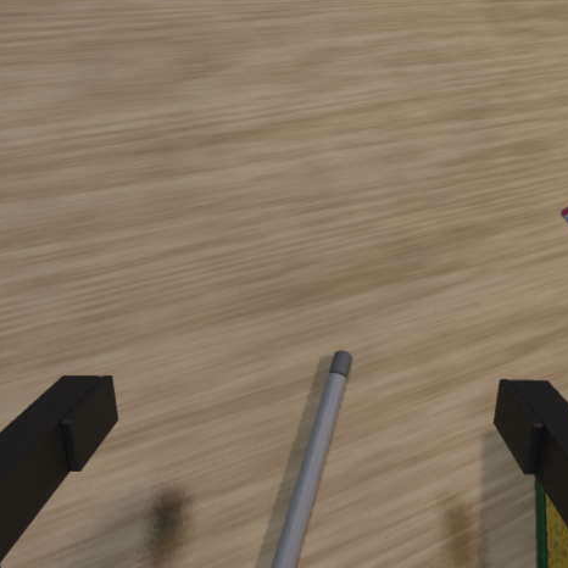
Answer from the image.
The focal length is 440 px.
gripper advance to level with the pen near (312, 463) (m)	0.046
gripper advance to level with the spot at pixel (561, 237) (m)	0.152
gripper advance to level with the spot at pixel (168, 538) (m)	0.030
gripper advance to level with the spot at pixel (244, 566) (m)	0.026
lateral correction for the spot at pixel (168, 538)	left
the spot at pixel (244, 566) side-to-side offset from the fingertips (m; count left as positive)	0.024
